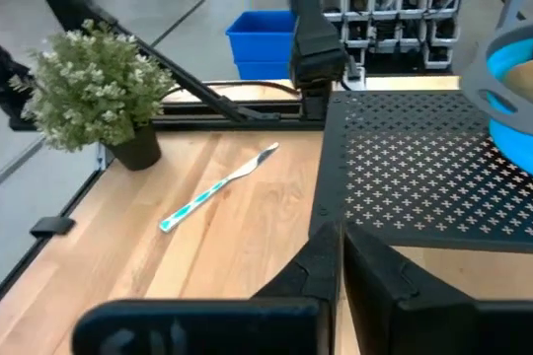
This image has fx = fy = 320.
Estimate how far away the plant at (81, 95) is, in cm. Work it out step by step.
Actual size ≈ 17.3 cm
Endpoints: (42, 132), (136, 45)
Size in the image = sqrt((136 - 42)^2 + (132 - 45)^2) = 128 px
Distance from the camera = focal length * actual size / size in the image = 320 * 17.3 / 128 = 43.2 cm
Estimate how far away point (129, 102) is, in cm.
44.8
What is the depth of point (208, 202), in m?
0.473
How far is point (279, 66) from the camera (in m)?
2.173
